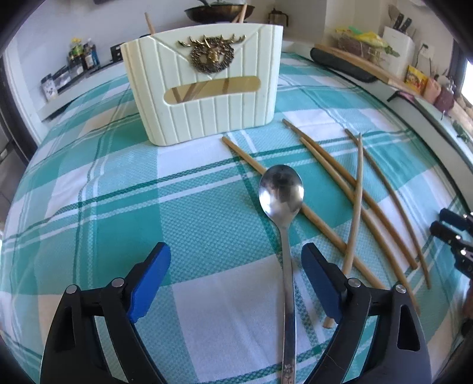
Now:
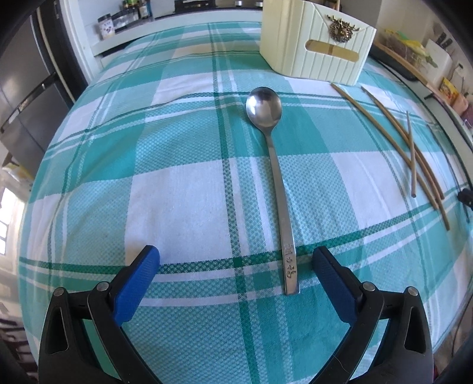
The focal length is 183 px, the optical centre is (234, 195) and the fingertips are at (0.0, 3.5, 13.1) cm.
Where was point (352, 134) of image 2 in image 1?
[225, 235]
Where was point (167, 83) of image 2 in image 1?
[60, 183]
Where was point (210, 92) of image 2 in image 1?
[76, 201]
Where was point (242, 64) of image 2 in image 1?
[121, 141]
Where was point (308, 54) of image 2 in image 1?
[174, 110]
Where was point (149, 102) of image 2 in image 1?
[44, 212]
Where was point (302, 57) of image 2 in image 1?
[168, 115]
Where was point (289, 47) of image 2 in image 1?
[146, 108]
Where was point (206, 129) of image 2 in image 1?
[66, 257]
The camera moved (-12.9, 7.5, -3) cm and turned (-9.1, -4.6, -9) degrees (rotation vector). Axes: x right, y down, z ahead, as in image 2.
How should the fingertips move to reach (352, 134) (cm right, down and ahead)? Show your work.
In image 1: (225, 235)
Lens distortion: too large to triangulate
Depth by eye: about 16.3 cm
Right of the camera: about 13.0 cm
Down from the camera: about -6.8 cm
Offset = (right, down, depth) - fingertips = (13.0, -6.8, 16.3) - (0.0, 3.5, 13.1) = (13.0, -10.3, 3.2) cm
Would closing now pinch that exact spot? no
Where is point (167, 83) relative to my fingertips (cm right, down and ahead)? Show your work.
In image 1: (60, 183)
Lens distortion: too large to triangulate
Depth by eye: about 20.3 cm
Right of the camera: about -9.2 cm
Down from the camera: about -15.3 cm
Offset = (right, down, depth) - fingertips = (-9.2, -15.3, 20.3) - (0.0, 3.5, 13.1) = (-9.2, -18.8, 7.2) cm
Would closing now pinch that exact spot? no
